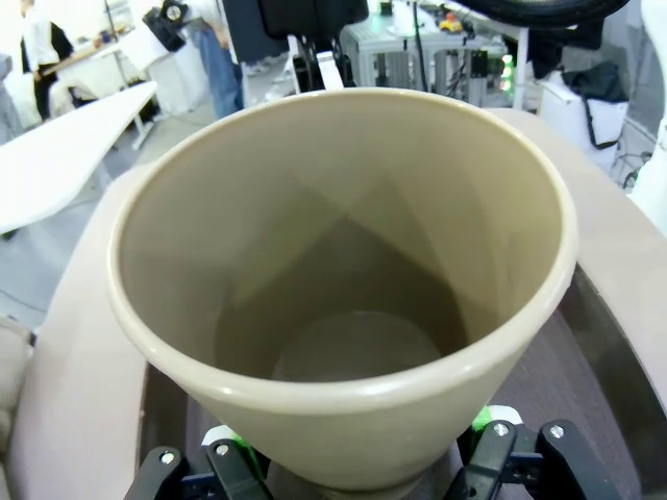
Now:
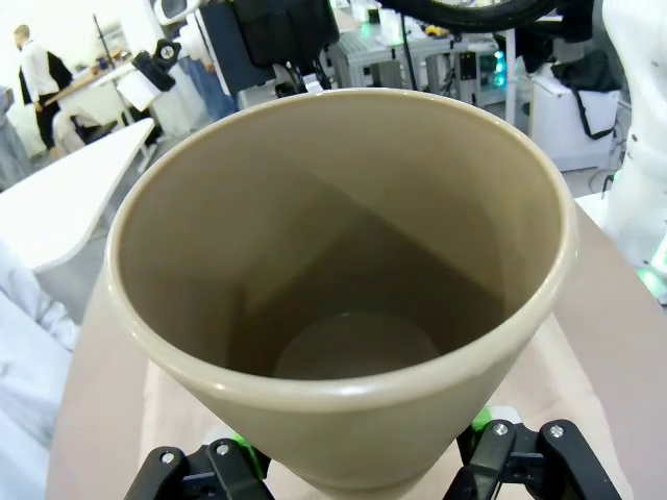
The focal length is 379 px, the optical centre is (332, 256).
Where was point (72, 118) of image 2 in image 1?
[69, 89]
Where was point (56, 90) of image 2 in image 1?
[56, 60]
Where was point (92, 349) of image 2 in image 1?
[68, 308]
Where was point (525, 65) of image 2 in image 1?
[534, 71]
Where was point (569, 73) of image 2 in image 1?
[579, 81]
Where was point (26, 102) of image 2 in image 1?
[25, 71]
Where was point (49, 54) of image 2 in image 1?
[52, 24]
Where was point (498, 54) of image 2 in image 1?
[507, 58]
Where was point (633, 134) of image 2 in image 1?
[666, 127]
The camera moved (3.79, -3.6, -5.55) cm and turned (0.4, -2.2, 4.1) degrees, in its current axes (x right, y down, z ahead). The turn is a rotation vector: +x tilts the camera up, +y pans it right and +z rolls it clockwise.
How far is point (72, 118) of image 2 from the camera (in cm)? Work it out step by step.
Same point in image 1: (69, 89)
Lens distortion: too large to triangulate
Depth ≈ 250.5 cm
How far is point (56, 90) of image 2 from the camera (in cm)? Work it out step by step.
Same point in image 1: (56, 60)
Lens distortion: too large to triangulate
Depth ≈ 279.2 cm
